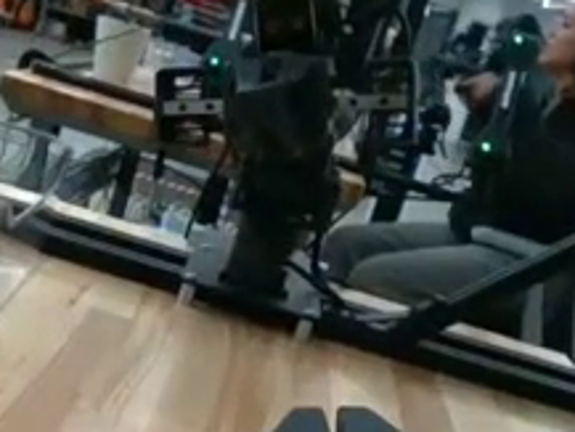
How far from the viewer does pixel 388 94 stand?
62.9 cm

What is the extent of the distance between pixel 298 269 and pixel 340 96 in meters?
0.193

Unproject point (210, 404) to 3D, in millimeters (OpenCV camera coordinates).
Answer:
(-52, 126, 565)

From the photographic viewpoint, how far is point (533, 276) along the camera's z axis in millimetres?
746

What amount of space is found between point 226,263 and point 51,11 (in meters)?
4.719

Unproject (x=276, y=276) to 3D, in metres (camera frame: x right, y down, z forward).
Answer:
(-0.010, 0.055, 0.765)

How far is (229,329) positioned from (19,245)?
0.202 meters

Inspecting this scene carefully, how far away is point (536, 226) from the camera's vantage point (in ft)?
6.331

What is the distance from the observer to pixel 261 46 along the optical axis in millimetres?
637

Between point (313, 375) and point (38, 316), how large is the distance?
217 millimetres

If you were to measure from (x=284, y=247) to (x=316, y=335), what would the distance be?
82mm

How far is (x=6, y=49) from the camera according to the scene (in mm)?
5242

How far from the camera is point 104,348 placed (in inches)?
23.59

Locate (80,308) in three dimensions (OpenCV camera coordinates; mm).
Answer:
(-161, 73, 659)

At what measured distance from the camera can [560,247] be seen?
75.0cm

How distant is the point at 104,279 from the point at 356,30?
295mm

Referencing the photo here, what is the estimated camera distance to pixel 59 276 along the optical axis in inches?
27.94

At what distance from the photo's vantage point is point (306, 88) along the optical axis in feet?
2.047
